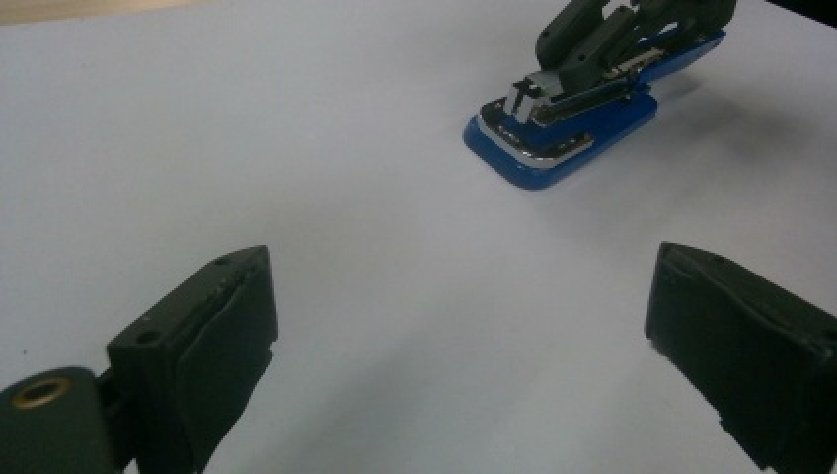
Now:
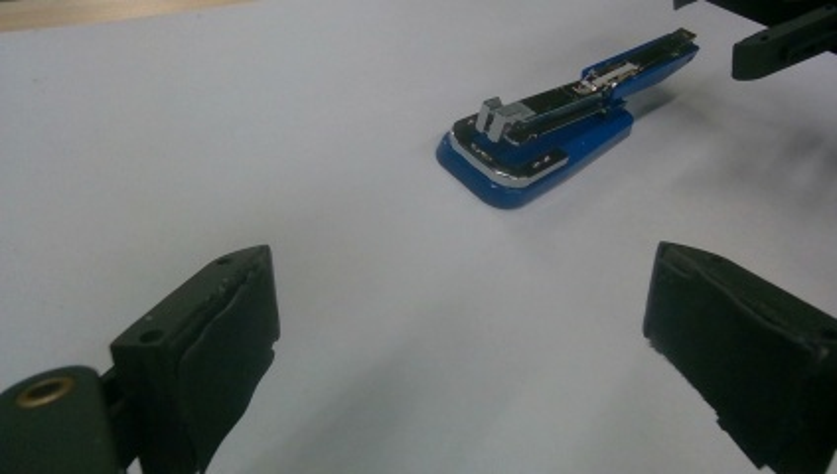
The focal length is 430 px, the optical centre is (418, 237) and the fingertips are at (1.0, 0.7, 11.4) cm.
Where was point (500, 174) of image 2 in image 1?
[526, 155]
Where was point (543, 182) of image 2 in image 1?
[569, 164]
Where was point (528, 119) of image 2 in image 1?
[555, 101]
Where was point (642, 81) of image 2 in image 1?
[667, 67]
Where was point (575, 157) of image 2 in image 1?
[600, 140]
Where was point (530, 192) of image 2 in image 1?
[556, 173]
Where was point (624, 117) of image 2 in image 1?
[649, 102]
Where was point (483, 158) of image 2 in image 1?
[510, 140]
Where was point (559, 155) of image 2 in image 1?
[585, 137]
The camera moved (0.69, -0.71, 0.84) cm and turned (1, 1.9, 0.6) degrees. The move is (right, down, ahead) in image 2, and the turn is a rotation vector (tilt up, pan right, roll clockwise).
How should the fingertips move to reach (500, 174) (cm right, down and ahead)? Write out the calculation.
Match in image 1: (526, 155)
Lens distortion: small
Corrected for the turn = (526, 155) rotated by (-1, -1.9, -0.6) degrees = (510, 162)
Parallax in y = 162 - 174 = -12 px
Pixels from centre = 162 - 237 = -75 px
Depth = (focal length * move down - pixels from centre * move ahead) / parallax = (430 * (-0.71) - (-75) * 0.84) / (-12) = (-305.3 - (-63)) / (-12) = -242.3 / (-12) = 20.2 cm
Right of the camera = (x - centre x) * depth / focal length = (500 - 418) * 20.2 / 430 = 3.9 cm
Down from the camera = (y - centre y) * depth / focal length = (174 - 237) * 20.2 / 430 = -3.0 cm
From the fingertips = (right, down, depth) - fingertips = (3.9, -3.0, 20.2) - (1.0, 0.7, 11.4) = (2.9, -3.7, 8.8) cm
Between the fingers? no
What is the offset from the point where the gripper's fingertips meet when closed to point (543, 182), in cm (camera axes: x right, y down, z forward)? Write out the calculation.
Match in image 1: (569, 164)
Lens distortion: small
Corrected for the turn = (569, 164) rotated by (-1, -1.9, -0.6) degrees = (552, 171)
Parallax in y = 171 - 182 = -11 px
Pixels from centre = 171 - 237 = -66 px
Depth = (focal length * move down - pixels from centre * move ahead) / parallax = (430 * (-0.71) - (-66) * 0.84) / (-11) = (-305.3 - (-55.44)) / (-11) = -249.86 / (-11) = 22.7 cm
Right of the camera = (x - centre x) * depth / focal length = (543 - 418) * 22.7 / 430 = 6.6 cm
Down from the camera = (y - centre y) * depth / focal length = (182 - 237) * 22.7 / 430 = -2.9 cm
From the fingertips = (right, down, depth) - fingertips = (6.6, -2.9, 22.7) - (1.0, 0.7, 11.4) = (5.6, -3.6, 11.3) cm
Between the fingers? no
